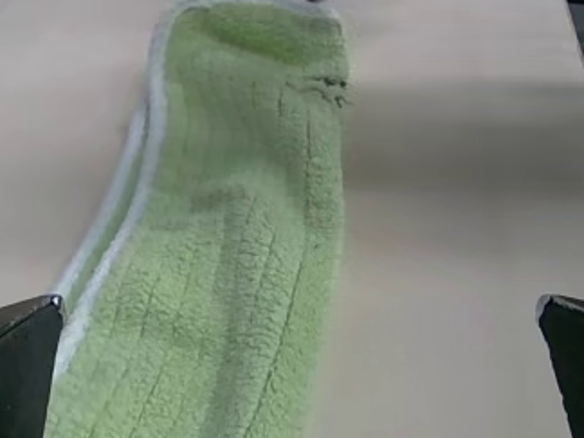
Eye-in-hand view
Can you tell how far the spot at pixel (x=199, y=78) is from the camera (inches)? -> 15.9 inches
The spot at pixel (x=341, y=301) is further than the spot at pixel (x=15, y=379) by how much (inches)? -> 8.3 inches
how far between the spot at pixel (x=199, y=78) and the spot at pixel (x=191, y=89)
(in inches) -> 0.4 inches
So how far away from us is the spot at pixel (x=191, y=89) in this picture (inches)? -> 15.7 inches
